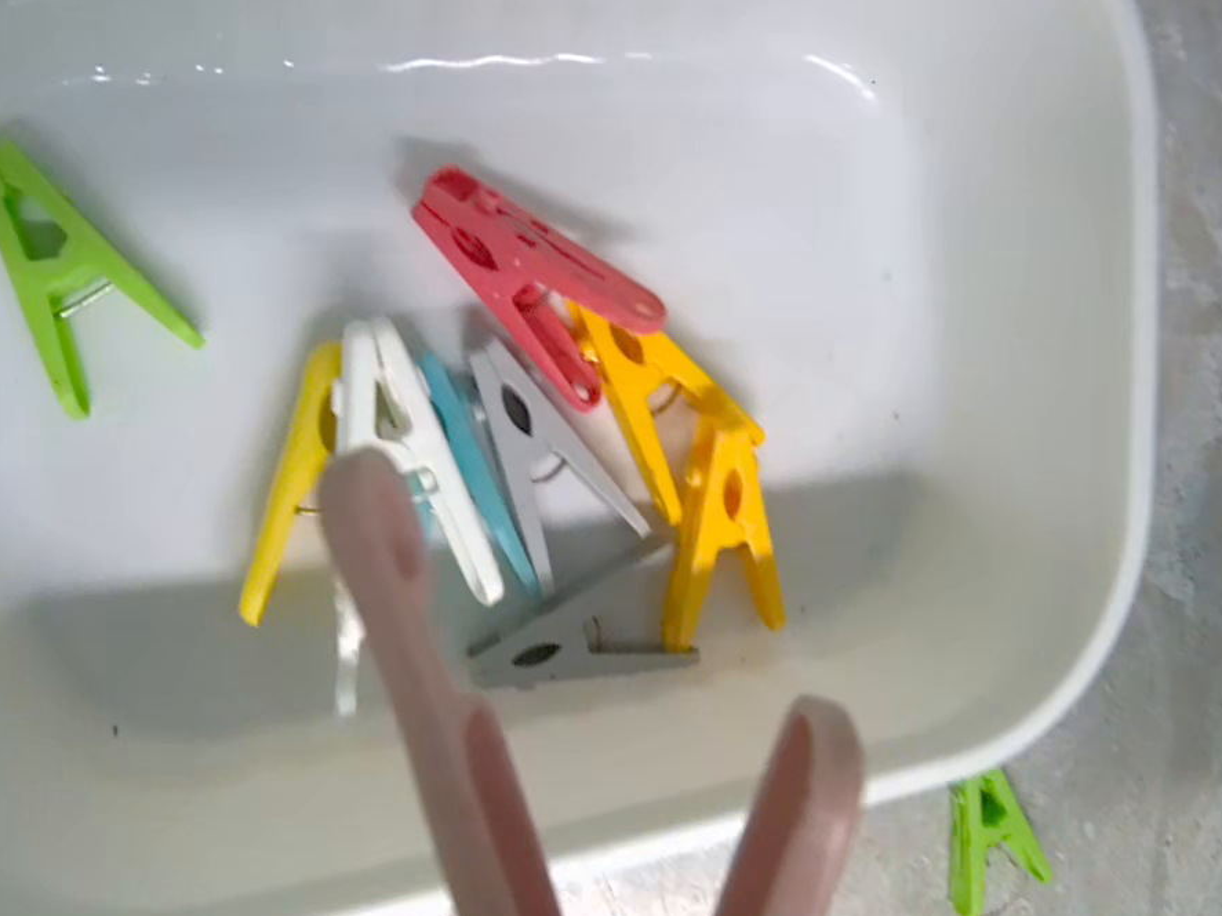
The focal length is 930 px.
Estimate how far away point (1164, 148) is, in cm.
25.4
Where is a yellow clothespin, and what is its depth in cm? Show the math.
Position in the image: (319, 380)
Edges: (257, 624), (338, 344)
Span in pixels = sqrt((338 - 257)**2 + (624 - 344)**2) = 291 px
True span ~ 5.9 cm
Distance from the camera = focal length * true span / span in pixels = 930 * 5.9 / 291 = 18.9 cm
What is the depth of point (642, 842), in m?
0.175
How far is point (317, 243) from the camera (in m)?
0.201
